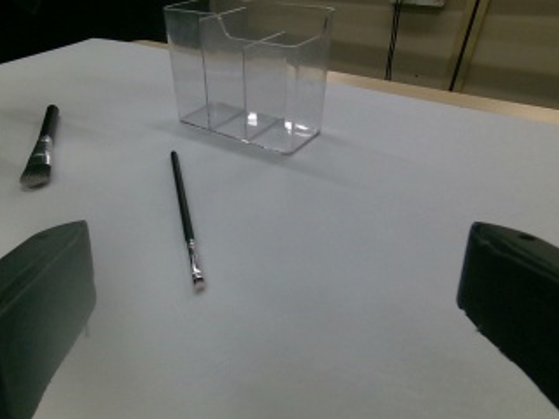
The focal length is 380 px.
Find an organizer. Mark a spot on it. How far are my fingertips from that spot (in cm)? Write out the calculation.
Where the fingertips would meet: pixel (270, 230), depth ≈ 11.2 cm
Organizer: pixel (247, 46), depth ≈ 27.3 cm
Forward = object depth - fingertip depth = 27.3 - 11.2 = 16.1 cm
Right of the fingertips ≈ -0.4 cm
Down from the fingertips ≈ -12.3 cm
Distance = √(forward² + right² + down²) = √(16.1² + (-0.4)² + (-12.3)²) = 20.3 cm
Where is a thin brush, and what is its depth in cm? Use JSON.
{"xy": [35, 175], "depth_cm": 28.0}
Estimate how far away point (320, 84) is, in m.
0.30
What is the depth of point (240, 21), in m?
0.32
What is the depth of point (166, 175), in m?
0.29
